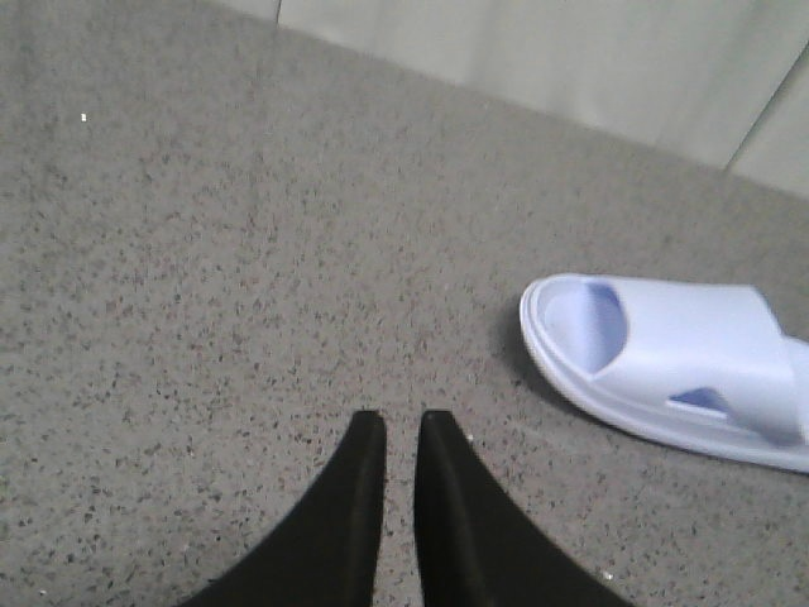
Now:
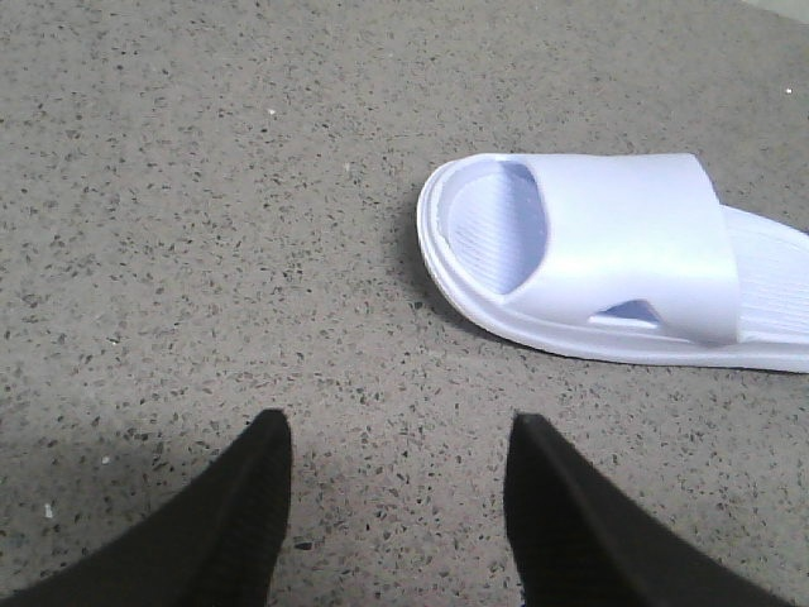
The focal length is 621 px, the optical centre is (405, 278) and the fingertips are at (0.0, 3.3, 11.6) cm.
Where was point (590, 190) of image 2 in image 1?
[664, 303]
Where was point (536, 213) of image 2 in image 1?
[616, 320]
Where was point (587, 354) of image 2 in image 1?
[665, 438]
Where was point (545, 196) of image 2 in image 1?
[625, 304]
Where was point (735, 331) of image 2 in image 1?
[799, 428]
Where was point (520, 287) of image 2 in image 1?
[605, 368]
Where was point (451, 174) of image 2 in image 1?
[546, 284]
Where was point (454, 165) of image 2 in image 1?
[548, 279]
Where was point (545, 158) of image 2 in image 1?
[624, 280]
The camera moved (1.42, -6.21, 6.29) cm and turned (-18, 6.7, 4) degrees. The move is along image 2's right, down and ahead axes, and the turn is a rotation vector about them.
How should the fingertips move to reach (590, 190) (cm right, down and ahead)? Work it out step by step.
Match in image 1: (664, 303)
Lens distortion: small
With the camera's turn undone = (664, 303) rotated by (18, -6.7, -4) degrees = (585, 91)
Disparity in y = 91 − 190 = -99 px
Pixels from centre = 91 − 278 = -187 px
Depth = (focal length × move down − pixels from centre × move ahead) / disparity = (621 × (-6.21) − (-187) × 6.29) / (-99) = (-3856.41 − (-1176.23)) / (-99) = -2680.18 / (-99) = 27.1 cm
Right of the camera = (x − centre x) × depth / focal length = (590 − 405) × 27.1 / 621 = 8.1 cm
Down from the camera = (y − centre y) × depth / focal length = (190 − 278) × 27.1 / 621 = -3.8 cm
Offset = (right, down, depth) − fingertips = (8.1, -3.8, 27.1) − (0.0, 3.3, 11.6) = (8.1, -7.1, 15.5) cm
Between the fingers? no
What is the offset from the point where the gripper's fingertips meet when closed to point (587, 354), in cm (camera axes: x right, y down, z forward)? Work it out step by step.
Match in image 1: (665, 438)
Lens distortion: small
With the camera's turn undone = (665, 438) rotated by (18, -6.7, -4) degrees = (581, 222)
Disparity in y = 222 − 354 = -132 px
Pixels from centre = 222 − 278 = -56 px
Depth = (focal length × move down − pixels from centre × move ahead) / disparity = (621 × (-6.21) − (-56) × 6.29) / (-132) = (-3856.41 − (-352.24)) / (-132) = -3504.17 / (-132) = 26.5 cm
Right of the camera = (x − centre x) × depth / focal length = (587 − 405) × 26.5 / 621 = 7.8 cm
Down from the camera = (y − centre y) × depth / focal length = (354 − 278) × 26.5 / 621 = 3.2 cm
Offset = (right, down, depth) − fingertips = (7.8, 3.2, 26.5) − (0.0, 3.3, 11.6) = (7.8, -0.1, 14.9) cm
Between the fingers? no
